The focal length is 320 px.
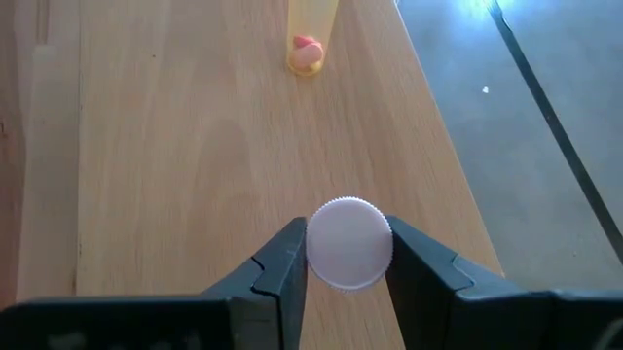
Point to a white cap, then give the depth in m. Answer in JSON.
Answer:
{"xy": [349, 244], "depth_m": 0.093}

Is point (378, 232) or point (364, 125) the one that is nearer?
point (378, 232)

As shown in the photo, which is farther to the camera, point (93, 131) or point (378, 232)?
point (93, 131)

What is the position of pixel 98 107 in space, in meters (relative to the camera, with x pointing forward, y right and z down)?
(0.161, -0.113, -0.036)

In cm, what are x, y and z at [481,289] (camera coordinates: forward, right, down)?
(6.1, 3.2, 2.2)

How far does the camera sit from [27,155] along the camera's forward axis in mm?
290

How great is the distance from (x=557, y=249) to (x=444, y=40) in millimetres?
1050

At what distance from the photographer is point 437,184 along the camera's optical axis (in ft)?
0.572

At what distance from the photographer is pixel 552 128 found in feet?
4.757

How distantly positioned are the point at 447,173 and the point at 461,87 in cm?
145.3

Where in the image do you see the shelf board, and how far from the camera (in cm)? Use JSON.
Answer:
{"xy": [196, 146], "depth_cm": 16.2}

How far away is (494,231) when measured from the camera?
121.7 cm

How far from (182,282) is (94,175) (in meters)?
0.067

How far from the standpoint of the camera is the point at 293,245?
81mm

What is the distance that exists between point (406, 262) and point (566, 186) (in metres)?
1.641

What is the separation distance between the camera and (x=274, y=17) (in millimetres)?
199

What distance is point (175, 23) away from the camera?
186 millimetres

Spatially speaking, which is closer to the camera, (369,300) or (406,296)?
(406,296)

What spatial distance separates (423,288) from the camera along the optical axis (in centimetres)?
7.3
